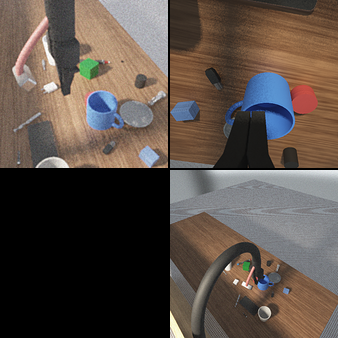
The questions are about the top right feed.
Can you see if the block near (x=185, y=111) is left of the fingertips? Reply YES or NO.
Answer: YES
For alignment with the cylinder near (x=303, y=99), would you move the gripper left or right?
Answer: right
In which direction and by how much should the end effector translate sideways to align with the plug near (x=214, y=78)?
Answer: left: 0.087 metres
